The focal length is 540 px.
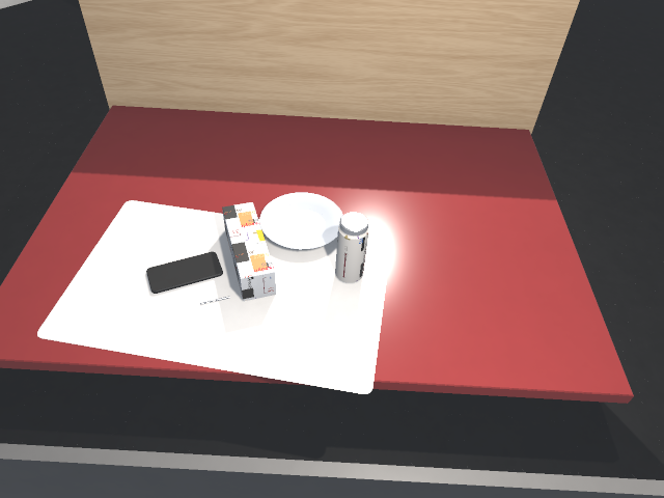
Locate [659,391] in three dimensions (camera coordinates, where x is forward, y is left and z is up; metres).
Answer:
(1.716, -1.047, -0.456)

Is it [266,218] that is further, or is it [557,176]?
[557,176]

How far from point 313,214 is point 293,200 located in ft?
0.20

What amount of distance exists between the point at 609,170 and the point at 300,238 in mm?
1957

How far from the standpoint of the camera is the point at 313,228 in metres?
1.23

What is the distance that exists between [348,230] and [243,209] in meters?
0.27

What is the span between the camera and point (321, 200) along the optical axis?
50.31 inches

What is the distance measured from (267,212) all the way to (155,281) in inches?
11.74

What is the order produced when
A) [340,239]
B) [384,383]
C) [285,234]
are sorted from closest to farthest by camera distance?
[384,383]
[340,239]
[285,234]

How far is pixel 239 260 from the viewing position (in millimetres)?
1059

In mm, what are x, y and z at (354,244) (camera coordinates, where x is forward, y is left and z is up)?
(1035, -43, 9)

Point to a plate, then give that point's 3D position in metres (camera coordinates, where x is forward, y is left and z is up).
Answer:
[301, 220], at (1.246, 0.071, 0.066)

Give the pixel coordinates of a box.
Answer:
(249,251)

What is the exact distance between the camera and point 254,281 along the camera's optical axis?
3.430ft

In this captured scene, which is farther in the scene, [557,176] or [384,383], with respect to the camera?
[557,176]

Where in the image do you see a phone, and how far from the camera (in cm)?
(184, 272), 111.4 cm

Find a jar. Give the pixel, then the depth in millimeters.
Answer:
[352,247], 1042 millimeters

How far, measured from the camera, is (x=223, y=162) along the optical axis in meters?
1.40

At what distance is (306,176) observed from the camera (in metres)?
1.37

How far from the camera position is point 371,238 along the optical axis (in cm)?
122.1

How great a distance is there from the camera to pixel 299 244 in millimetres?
1183
